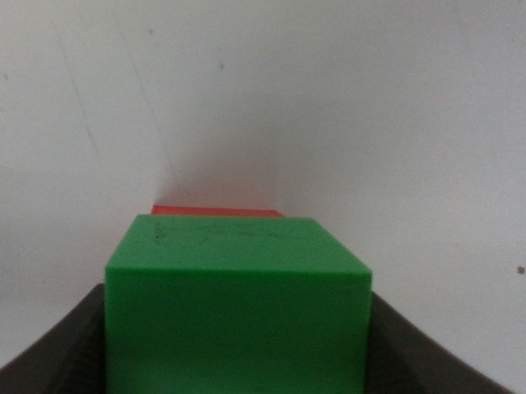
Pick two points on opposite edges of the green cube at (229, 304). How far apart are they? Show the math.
Real span ≈ 5.3 cm
Endpoints: (104, 304), (370, 304)
Span in the image = 370 - 104 = 266 px
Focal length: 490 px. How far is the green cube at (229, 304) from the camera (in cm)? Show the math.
Depth = focal length * real span / span in the image = 490 * 5.3 / 266 = 9.8 cm
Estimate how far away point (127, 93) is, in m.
0.189
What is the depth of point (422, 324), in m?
0.207
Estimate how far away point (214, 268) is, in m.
0.096
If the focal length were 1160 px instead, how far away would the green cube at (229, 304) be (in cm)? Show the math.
Depth = focal length * real span / span in the image = 1160 * 5.3 / 266 = 23.1 cm
